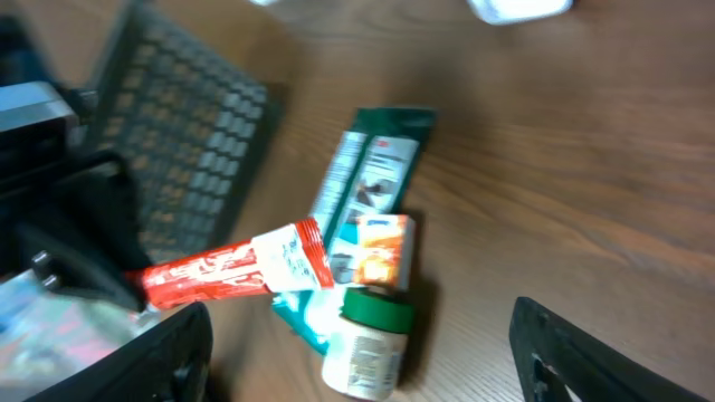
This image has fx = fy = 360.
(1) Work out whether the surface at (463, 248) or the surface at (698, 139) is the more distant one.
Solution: surface at (463, 248)
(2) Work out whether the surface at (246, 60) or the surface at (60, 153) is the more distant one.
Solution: surface at (246, 60)
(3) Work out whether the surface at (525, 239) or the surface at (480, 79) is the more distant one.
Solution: surface at (480, 79)
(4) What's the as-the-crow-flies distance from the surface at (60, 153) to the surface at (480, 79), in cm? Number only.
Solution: 35.7
